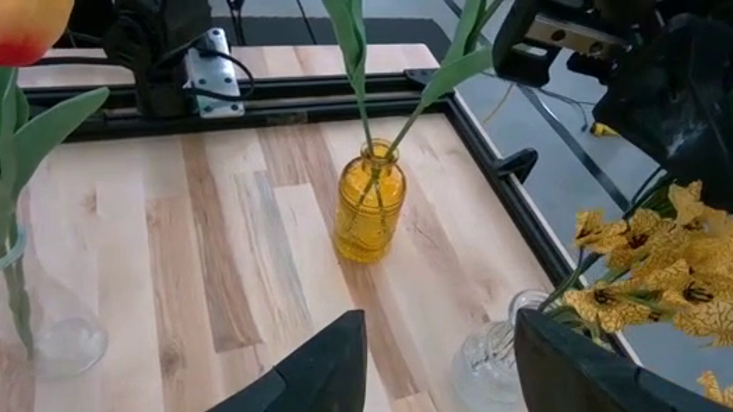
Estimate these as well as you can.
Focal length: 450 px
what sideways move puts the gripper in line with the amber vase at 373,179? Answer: 3.7 centimeters to the left.
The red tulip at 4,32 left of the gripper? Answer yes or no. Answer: Yes.
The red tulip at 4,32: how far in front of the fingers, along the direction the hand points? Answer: 6.7 centimeters.
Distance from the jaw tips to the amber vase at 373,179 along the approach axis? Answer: 32.5 centimeters.
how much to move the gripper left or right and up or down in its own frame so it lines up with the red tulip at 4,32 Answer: 14.1 centimeters to the left, 7.2 centimeters up.
